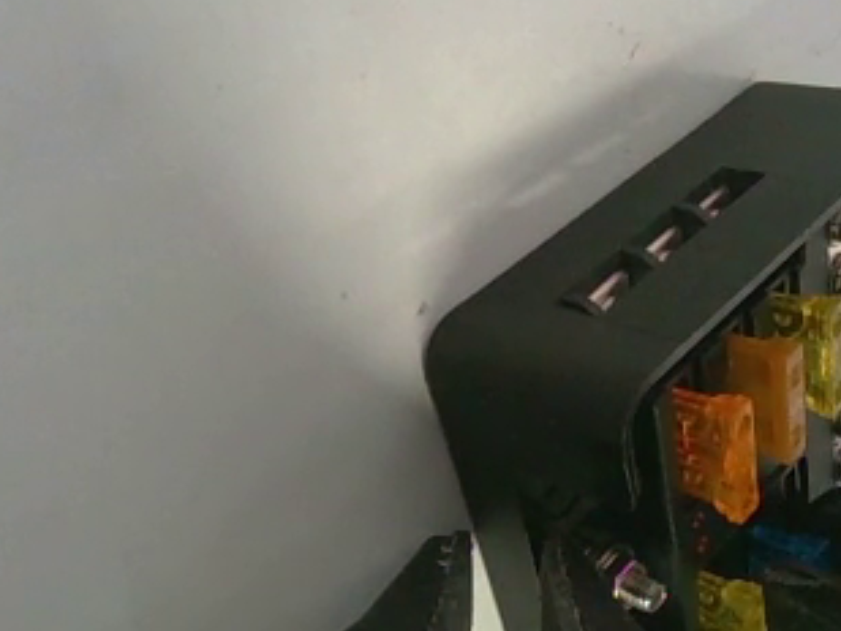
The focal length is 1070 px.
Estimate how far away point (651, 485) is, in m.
0.14
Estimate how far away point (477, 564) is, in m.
0.16
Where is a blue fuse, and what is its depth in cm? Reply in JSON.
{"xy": [771, 548], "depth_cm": 16.8}
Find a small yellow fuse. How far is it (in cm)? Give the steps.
Pixel: (730, 605)
Edges: (699, 629), (767, 623)
Span in the image = sqrt((767 - 699)**2 + (629 - 623)**2) = 68 px
True span ~ 1.1 cm
Depth = focal length * true span / span in the image = 1070 * 1.1 / 68 = 17.3 cm
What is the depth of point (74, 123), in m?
0.10
